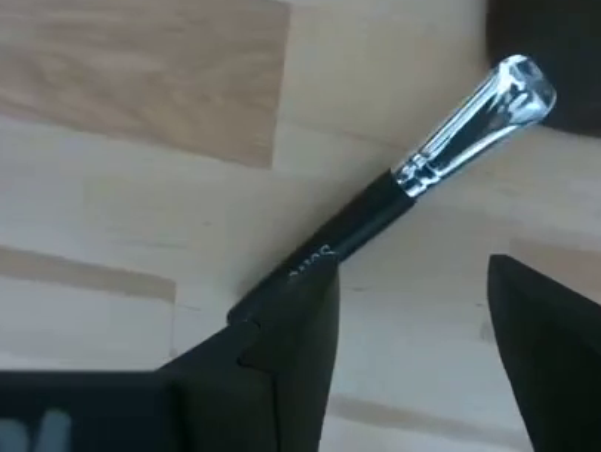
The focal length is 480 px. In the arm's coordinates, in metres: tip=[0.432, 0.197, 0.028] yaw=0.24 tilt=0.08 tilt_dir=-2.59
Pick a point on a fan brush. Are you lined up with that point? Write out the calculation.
Fan brush: at (464, 157)
Where the gripper would land: (413, 212)
Error right in the picture ≈ 0.013 m
Error up in the picture ≈ 0.018 m
Picture right, in the arm's axes = (cos(yaw), sin(yaw)) = (cos(0.24), sin(0.24)) = (0.971, 0.238)
Picture up, in the arm's axes = (-sin(yaw), cos(yaw)) = (-0.238, 0.971)
Move = error right · picture right + error up · picture up = 0.013 · (0.971, 0.238) + 0.018 · (-0.238, 0.971) = (0.008, 0.021) m
Goal = tip + move = (0.432, 0.197) + (0.008, 0.021) = (0.440, 0.218) m
Length of the move = √(0.008² + 0.021²) = 0.022 m
Lined up (within 0.02 m)? 0.022 ≥ 0.02, so no
